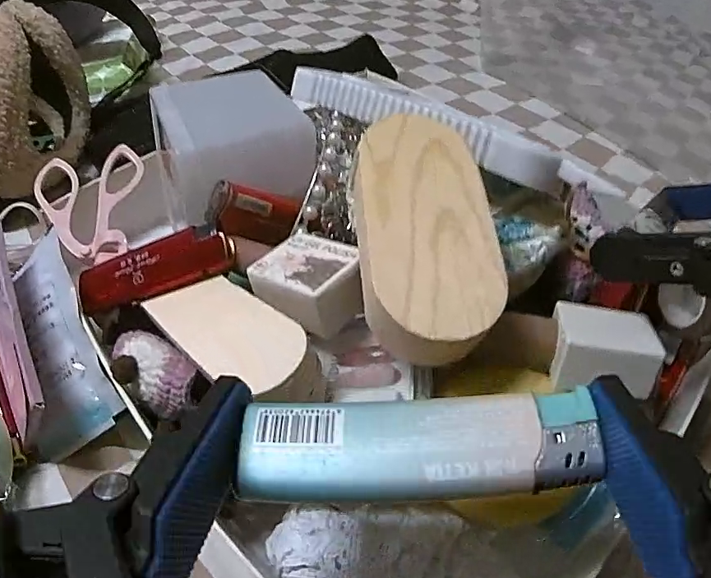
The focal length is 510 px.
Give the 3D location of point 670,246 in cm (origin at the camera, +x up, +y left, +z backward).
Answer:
(1.3, -10.6, -14.7)

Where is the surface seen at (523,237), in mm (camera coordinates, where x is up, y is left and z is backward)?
(21, -71, -204)

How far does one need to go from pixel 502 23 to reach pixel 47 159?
1.430 ft

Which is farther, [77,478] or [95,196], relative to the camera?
[95,196]

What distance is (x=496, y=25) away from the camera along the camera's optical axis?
0.457 m

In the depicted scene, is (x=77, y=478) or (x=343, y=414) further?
(x=77, y=478)

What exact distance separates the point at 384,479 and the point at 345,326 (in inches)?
3.49

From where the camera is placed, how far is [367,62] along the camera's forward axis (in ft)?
1.396

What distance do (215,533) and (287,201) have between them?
147mm

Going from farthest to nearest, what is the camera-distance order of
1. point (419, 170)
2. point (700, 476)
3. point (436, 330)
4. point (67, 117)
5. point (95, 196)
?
point (67, 117) → point (95, 196) → point (419, 170) → point (436, 330) → point (700, 476)

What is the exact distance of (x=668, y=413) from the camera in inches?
7.70

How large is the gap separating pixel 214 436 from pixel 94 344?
0.418 feet

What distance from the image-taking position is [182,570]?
74 mm

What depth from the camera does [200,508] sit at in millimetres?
87

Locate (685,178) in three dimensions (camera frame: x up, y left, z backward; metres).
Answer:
(0.092, -0.280, -0.357)

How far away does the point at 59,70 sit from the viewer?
1.012ft

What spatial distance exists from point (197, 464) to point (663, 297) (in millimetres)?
218

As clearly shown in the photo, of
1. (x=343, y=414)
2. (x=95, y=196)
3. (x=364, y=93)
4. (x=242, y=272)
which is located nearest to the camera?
(x=343, y=414)

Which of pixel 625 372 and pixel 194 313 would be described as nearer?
pixel 625 372

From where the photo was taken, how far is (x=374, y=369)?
0.177 m

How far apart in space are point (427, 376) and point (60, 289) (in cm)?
16.7

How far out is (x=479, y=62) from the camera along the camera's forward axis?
521 mm

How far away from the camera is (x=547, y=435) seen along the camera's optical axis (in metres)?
0.097
